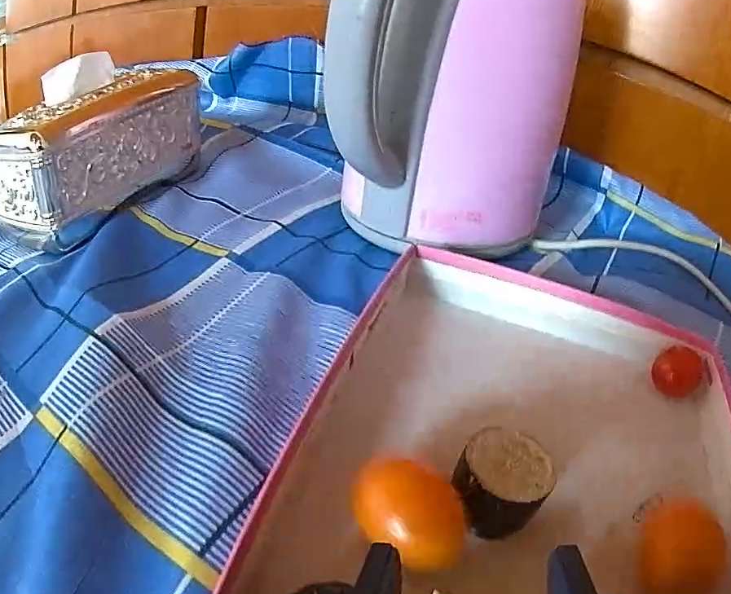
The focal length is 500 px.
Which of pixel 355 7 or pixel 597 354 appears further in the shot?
pixel 597 354

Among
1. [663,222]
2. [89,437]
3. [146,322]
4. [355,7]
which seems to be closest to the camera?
[89,437]

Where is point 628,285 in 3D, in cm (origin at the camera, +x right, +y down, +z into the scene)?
(18.1, -1.5, 31.6)

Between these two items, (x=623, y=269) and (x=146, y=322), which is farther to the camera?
(x=623, y=269)

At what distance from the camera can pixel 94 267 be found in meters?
0.297

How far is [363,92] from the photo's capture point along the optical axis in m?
0.228

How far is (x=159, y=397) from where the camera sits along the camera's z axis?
0.213 meters

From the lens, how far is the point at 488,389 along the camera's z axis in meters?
0.229

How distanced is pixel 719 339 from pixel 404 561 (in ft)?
0.903

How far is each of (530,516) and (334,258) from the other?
207 millimetres

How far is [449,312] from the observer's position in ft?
0.902

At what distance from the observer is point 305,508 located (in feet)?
0.536

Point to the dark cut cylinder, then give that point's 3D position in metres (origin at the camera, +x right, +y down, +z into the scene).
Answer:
[504, 481], at (0.046, 0.062, 0.155)

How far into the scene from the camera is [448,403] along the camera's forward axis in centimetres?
21.9

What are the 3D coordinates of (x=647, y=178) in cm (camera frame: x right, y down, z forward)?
(26.2, -13.1, 42.6)

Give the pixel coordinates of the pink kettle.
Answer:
(451,62)

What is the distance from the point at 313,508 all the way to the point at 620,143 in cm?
43.5

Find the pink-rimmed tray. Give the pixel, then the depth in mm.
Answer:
(306, 446), 172 mm

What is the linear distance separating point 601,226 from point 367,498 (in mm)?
378

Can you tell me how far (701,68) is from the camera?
354 millimetres
